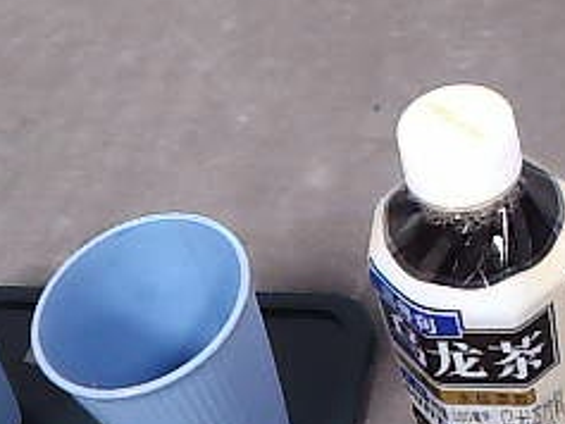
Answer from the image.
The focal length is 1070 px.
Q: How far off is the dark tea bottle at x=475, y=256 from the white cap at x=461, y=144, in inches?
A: About 1.2 inches
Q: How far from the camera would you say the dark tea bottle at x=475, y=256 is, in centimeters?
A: About 28.0 centimeters
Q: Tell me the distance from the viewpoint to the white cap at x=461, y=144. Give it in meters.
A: About 0.268 meters
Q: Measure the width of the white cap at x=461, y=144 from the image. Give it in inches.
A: About 1.1 inches
